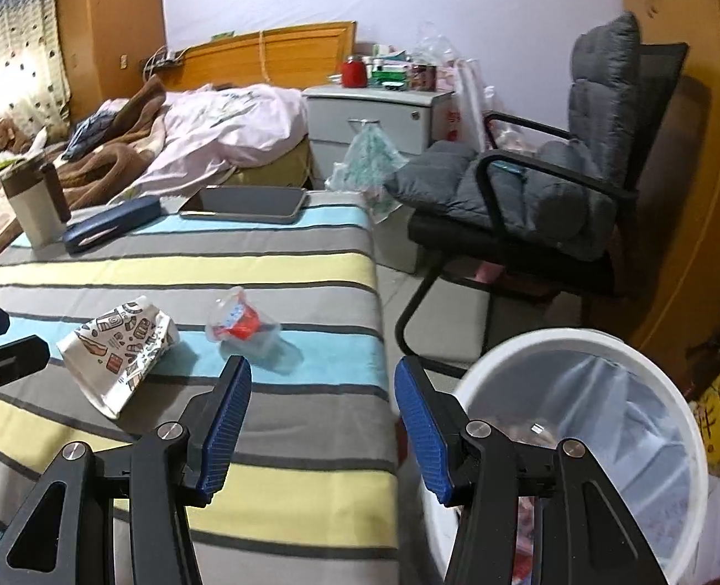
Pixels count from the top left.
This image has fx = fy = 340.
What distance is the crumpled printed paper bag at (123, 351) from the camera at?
19.7 cm.
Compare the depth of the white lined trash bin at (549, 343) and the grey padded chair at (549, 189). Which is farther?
The grey padded chair.
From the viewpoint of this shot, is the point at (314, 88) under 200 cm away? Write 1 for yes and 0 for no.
1
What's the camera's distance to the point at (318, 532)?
13.8 cm.
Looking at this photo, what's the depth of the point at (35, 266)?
29.5 cm.
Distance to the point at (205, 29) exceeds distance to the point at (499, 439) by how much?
127.5 cm.
